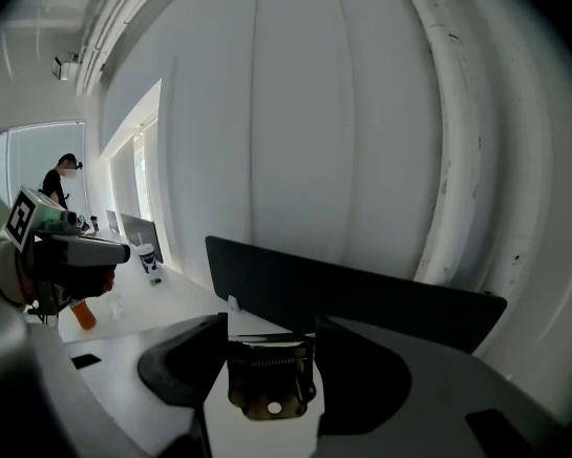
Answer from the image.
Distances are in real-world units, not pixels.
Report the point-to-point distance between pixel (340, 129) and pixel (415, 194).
23.5 cm.
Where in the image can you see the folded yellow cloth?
Not in view.
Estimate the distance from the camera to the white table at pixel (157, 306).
45.3 cm.
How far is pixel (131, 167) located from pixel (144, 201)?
44.4 cm.
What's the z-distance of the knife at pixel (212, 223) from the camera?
No knife in this image.
